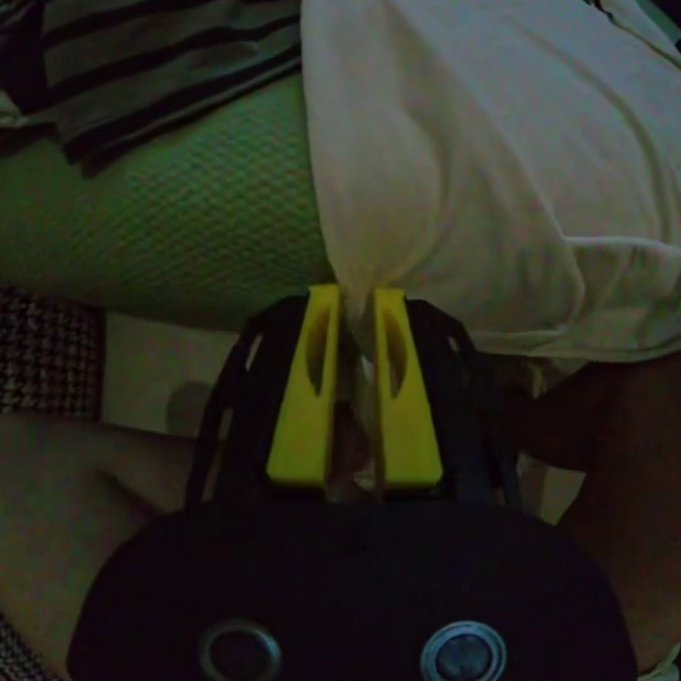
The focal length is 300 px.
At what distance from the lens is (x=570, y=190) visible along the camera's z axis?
159 mm

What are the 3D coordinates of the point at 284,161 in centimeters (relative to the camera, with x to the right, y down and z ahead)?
(-3.8, -11.5, 17.4)

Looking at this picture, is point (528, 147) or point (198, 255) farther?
point (198, 255)

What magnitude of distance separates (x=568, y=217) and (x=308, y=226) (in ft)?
0.608

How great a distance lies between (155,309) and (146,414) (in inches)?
23.65

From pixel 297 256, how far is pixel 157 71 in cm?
18.2

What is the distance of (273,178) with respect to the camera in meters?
0.177

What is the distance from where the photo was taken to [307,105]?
0.518 feet

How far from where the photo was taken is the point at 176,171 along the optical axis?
176 mm

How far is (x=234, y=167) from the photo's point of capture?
17.7 centimetres

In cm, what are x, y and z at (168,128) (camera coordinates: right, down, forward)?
(-13.0, -15.1, 16.8)

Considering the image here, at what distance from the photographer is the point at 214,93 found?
161 mm

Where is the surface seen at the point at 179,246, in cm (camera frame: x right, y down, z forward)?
(-12.2, -6.8, 20.3)

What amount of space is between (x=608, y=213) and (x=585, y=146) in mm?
55

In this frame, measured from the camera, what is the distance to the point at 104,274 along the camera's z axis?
22.0cm

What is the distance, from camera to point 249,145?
0.173 meters

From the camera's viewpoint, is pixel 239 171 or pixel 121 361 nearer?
pixel 239 171

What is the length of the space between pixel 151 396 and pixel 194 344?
189mm

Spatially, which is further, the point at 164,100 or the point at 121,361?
the point at 121,361

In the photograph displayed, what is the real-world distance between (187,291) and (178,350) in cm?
57.2

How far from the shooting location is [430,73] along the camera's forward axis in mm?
142
